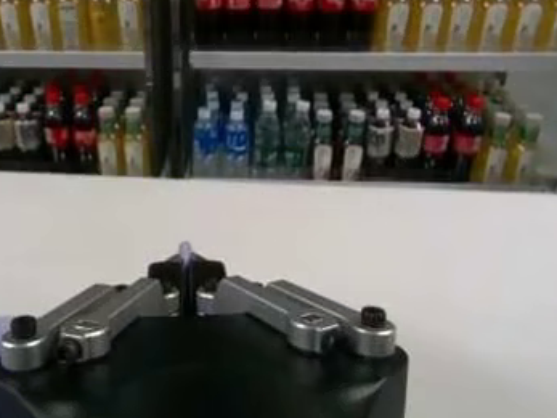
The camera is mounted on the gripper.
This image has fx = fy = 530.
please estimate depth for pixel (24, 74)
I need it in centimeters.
Its depth is about 148.9 centimeters.

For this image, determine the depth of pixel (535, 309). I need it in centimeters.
Depth: 40.7 centimeters.

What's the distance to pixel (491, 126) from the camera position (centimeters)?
Looks like 139.7 centimeters.

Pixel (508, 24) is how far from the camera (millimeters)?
Pixel (508, 24) sits about 1302 millimeters away.

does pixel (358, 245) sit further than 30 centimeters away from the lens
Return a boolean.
true

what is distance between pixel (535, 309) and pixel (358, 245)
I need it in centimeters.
Around 13.2 centimeters.

